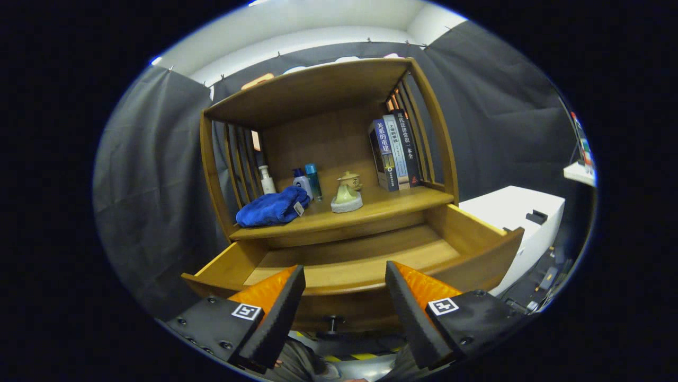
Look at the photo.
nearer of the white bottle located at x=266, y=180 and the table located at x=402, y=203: The table.
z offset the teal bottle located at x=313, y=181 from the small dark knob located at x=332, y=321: 46.7 centimeters.
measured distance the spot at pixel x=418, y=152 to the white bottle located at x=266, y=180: 54.5 centimeters.
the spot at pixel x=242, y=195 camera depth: 50.5 centimeters.
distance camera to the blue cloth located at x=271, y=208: 39.9 centimeters.
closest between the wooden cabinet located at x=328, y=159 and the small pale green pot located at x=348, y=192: The small pale green pot.
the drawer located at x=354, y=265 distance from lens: 37.8 centimeters.
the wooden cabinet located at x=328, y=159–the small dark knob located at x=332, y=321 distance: 65.0 centimeters.
